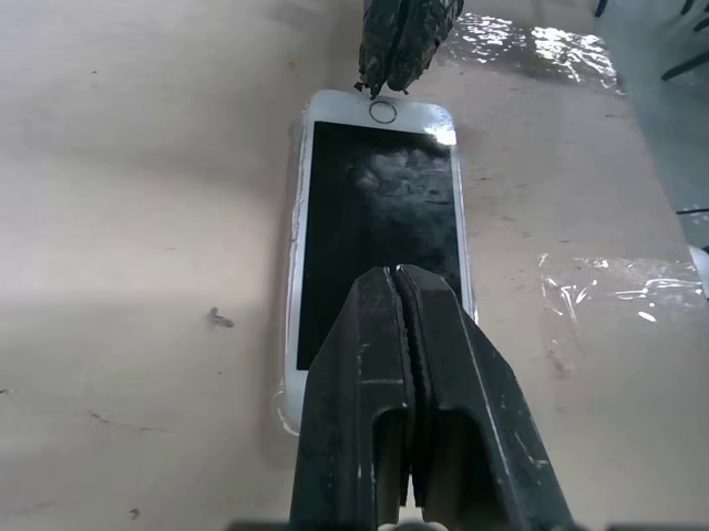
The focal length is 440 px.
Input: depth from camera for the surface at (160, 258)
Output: Somewhere near 13.5 cm.
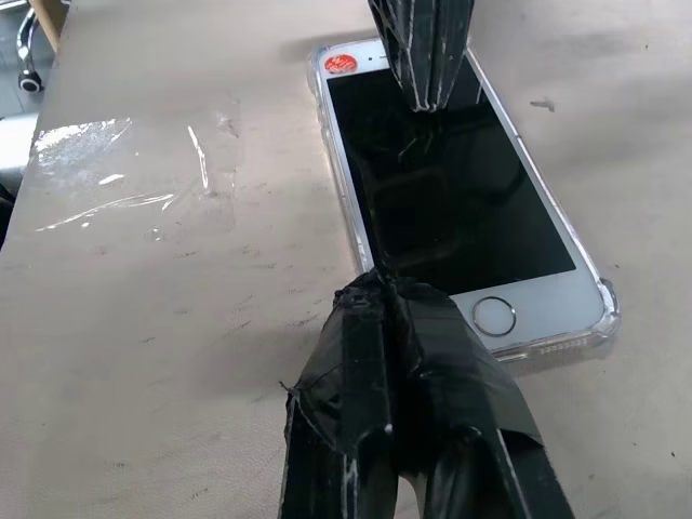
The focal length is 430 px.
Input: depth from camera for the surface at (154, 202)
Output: Somewhere near 13.1 cm.
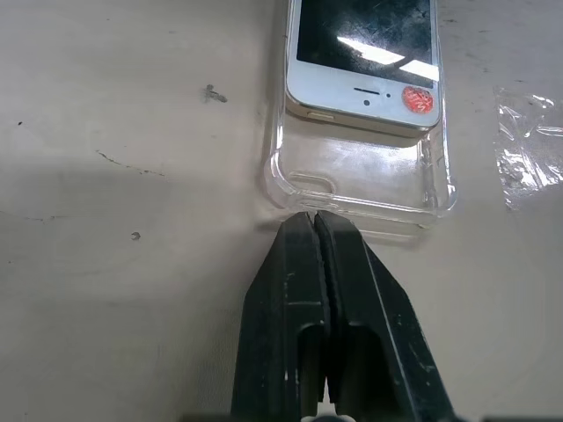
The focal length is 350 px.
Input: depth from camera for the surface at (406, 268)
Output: Somewhere near 10.3 cm.
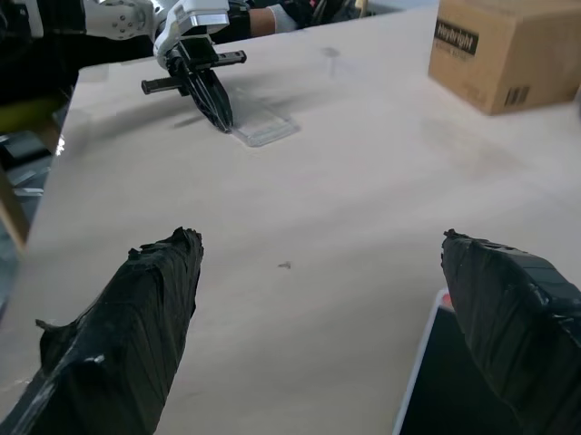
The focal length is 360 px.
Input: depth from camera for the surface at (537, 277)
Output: Somewhere near 6.7 cm.
